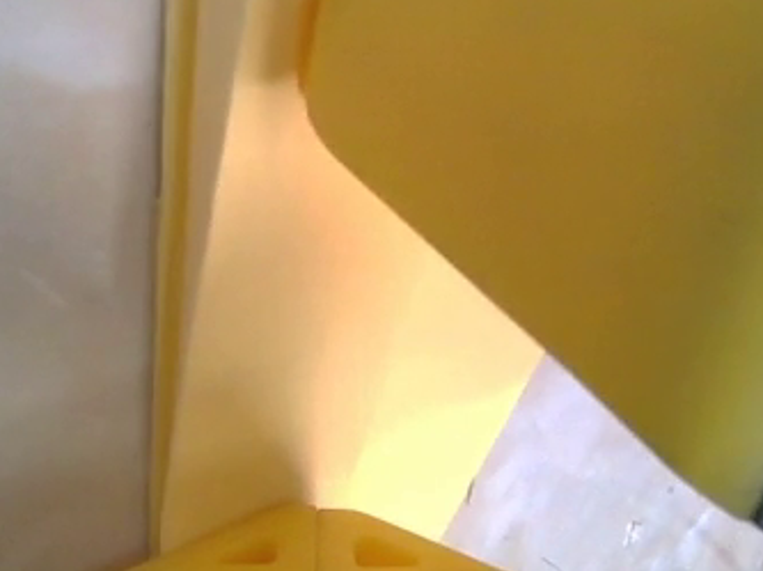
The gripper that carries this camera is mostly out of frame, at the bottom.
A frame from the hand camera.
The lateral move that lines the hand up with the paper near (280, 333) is 0.4 cm left.
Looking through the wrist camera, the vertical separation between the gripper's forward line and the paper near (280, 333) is 2.7 cm up.
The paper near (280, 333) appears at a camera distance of 8.3 cm.
